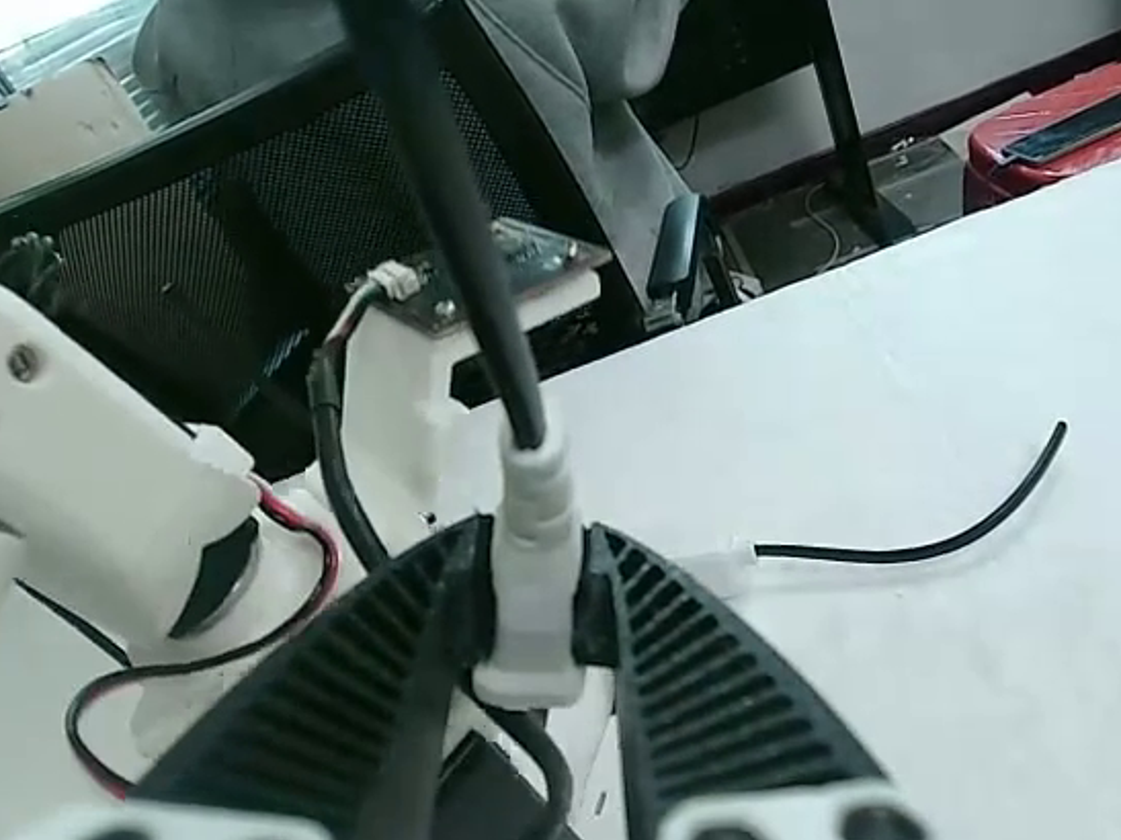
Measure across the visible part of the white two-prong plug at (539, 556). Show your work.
Actual span ≈ 1.2 cm
Edges: (490, 556), (580, 556)
Apparent span = 580 - 490 = 90 px
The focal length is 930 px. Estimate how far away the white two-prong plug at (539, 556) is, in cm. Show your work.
Distance from the camera = focal length × actual span / apparent span = 930 × 1.2 / 90 = 12.4 cm
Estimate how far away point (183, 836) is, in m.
0.07
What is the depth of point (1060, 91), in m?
1.02
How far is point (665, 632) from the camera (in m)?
0.10
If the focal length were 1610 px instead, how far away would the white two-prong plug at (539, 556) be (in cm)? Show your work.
Distance from the camera = focal length × actual span / apparent span = 1610 × 1.2 / 90 = 21.5 cm
